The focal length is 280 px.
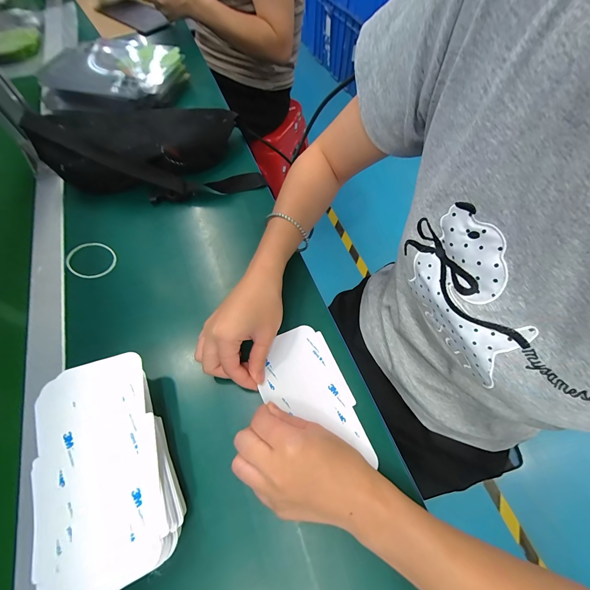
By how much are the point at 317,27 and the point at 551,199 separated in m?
2.229

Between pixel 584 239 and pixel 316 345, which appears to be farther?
pixel 316 345

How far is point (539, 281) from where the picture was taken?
0.585 feet

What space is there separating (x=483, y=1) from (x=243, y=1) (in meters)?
0.756

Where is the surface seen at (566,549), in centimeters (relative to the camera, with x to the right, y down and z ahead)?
(72.2, 67.7, 73.6)

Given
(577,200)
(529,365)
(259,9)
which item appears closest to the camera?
(577,200)

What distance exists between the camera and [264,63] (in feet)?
2.443

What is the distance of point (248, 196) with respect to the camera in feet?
1.416

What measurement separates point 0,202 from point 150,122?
1.325ft

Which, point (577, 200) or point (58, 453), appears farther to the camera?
point (58, 453)

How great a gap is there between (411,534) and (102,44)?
0.872m

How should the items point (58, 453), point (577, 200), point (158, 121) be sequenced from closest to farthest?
point (577, 200) → point (58, 453) → point (158, 121)

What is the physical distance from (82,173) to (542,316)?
543 mm

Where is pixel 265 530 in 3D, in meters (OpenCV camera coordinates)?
(-0.026, 0.208, 0.244)

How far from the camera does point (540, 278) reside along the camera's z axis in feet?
0.583

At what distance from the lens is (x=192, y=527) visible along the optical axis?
0.803ft

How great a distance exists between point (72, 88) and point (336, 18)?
1.747 meters

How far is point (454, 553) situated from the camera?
0.194 metres

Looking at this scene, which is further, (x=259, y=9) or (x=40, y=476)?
(x=259, y=9)

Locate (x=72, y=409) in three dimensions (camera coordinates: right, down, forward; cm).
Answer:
(-19.0, 9.8, 23.7)

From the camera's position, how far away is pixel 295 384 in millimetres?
299

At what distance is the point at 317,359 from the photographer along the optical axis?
311 mm

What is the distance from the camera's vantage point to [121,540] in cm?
19.8
